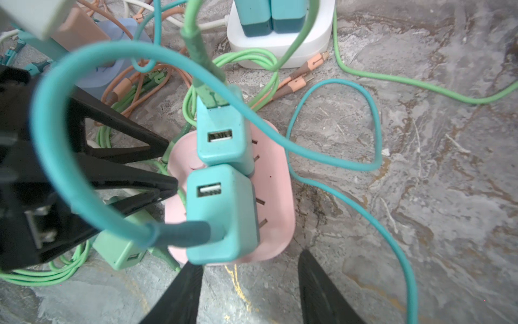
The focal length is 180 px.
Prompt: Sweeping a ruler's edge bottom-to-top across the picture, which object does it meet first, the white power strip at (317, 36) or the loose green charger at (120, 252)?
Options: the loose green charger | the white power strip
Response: the loose green charger

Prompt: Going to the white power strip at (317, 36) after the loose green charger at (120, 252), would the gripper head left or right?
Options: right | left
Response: right

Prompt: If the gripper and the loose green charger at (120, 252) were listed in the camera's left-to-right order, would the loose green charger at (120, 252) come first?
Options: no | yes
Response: yes

